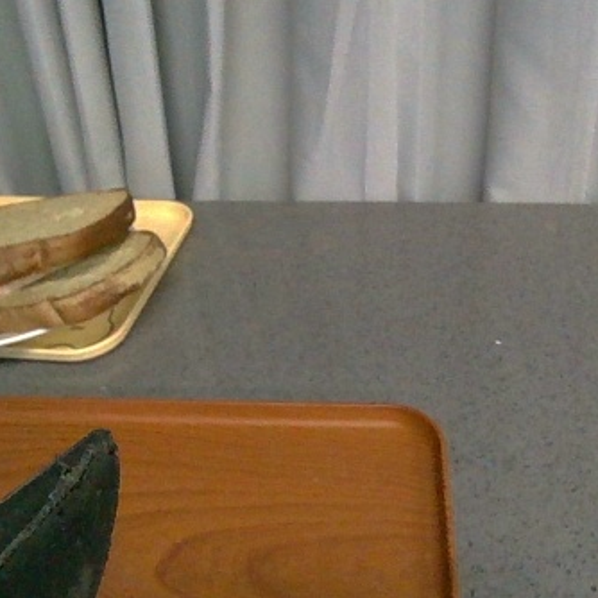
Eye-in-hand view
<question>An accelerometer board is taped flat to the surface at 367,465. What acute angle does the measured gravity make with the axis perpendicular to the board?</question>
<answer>1 deg</answer>
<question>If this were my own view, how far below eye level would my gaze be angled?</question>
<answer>34 deg</answer>
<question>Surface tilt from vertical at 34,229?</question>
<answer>83 deg</answer>
